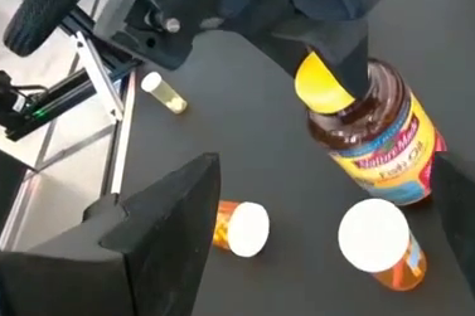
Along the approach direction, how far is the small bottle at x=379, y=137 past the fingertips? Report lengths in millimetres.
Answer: 126
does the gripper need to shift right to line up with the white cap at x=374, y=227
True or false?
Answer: True
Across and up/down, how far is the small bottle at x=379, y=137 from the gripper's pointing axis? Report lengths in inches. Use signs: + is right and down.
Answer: [1.8, 2.1]
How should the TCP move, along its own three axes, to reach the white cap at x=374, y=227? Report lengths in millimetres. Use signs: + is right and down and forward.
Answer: [46, 112, 118]
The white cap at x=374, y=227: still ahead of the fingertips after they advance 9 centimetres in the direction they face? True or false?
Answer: True
